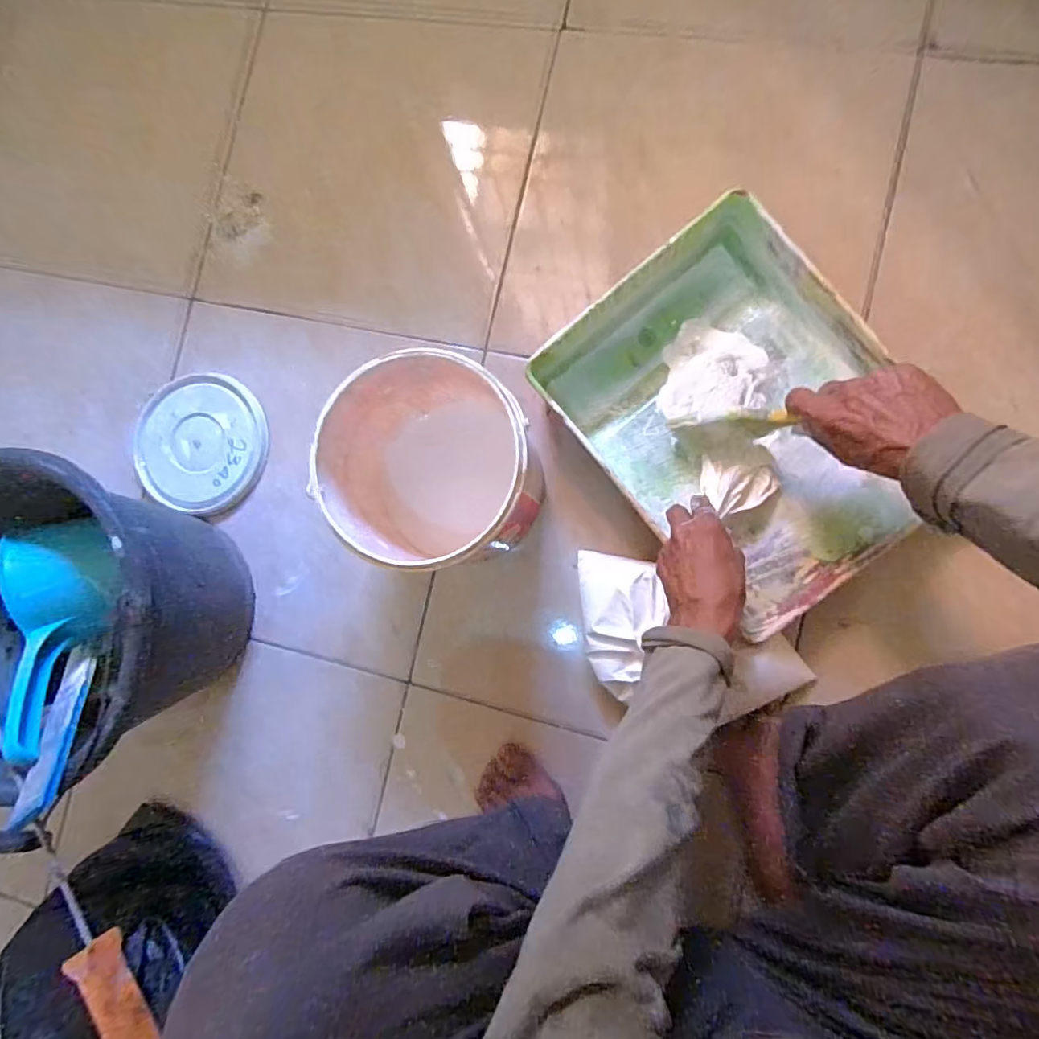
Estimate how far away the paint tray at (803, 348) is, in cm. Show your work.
Opposite edges: (629, 273), (870, 562)
Actual size: about 38.1 cm
Size in the image = sqrt((870 - 629)^2 + (562 - 273)^2) = 376 px
Focal length: about 540 px
Distance = focal length * actual size / size in the image = 540 * 38.1 / 376 = 54.7 cm
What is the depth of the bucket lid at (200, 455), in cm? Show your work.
Opposite edges: (202, 373), (202, 519)
Actual size: about 17.8 cm
Size in the image = 519 - 373 = 146 px
Distance = focal length * actual size / size in the image = 540 * 17.8 / 146 = 65.8 cm
